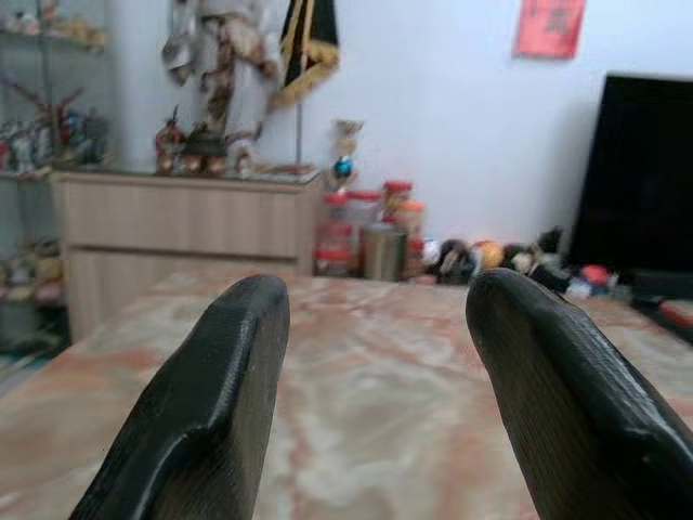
Q1. What distance is there between the surface at (552, 385) and the surface at (314, 455)?
A1. ~36.6 cm

Q2. Camera-to-surface at (197, 263) range?
A2. ~103.7 cm

Q3. Please tell me the depth of the surface at (314, 455) as seen from the camera.
A3. ~39.1 cm

Q4. Find the depth of the surface at (225, 330).
A4. ~7.2 cm

Q5. depth check: the surface at (552, 385) vs the surface at (104, 262), which is farther
A5. the surface at (104, 262)

